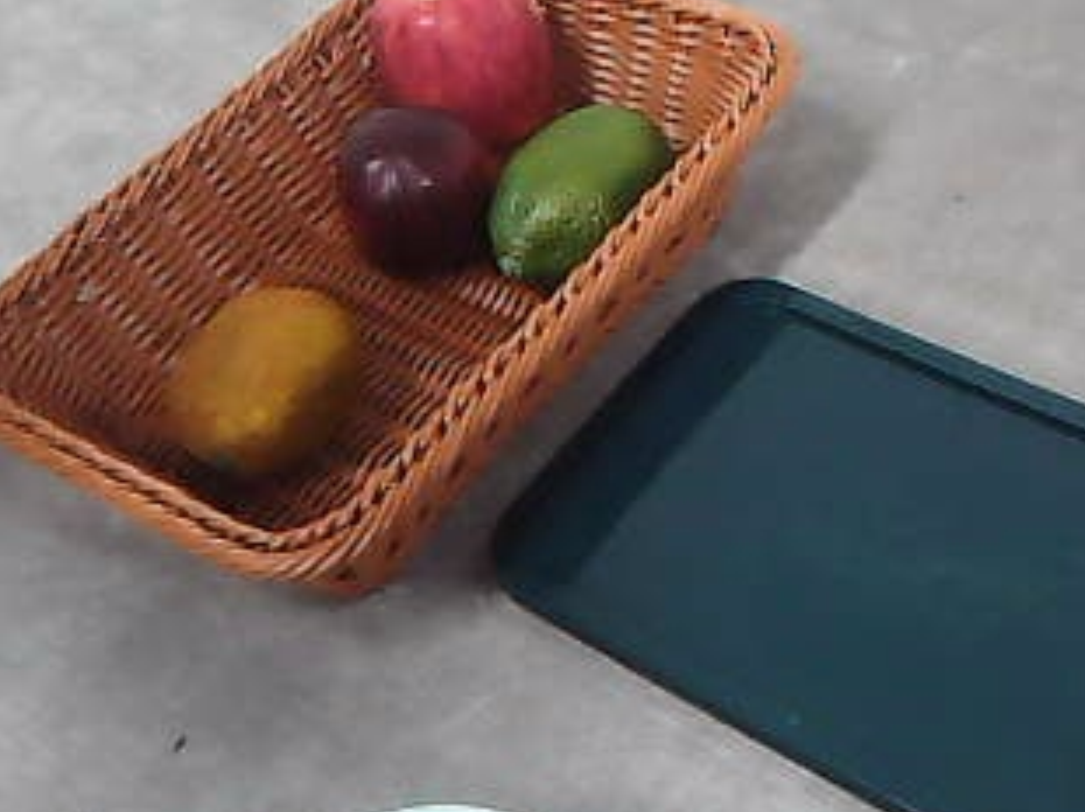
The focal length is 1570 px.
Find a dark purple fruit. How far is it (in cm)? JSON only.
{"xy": [414, 180], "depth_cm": 56.6}
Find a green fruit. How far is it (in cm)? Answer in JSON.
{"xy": [575, 187], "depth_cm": 55.7}
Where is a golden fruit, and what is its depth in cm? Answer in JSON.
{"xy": [264, 379], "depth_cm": 52.9}
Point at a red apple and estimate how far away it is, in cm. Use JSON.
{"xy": [463, 40], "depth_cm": 59.5}
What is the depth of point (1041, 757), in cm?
45.9
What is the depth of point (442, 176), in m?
0.567
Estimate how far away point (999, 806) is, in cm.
45.2
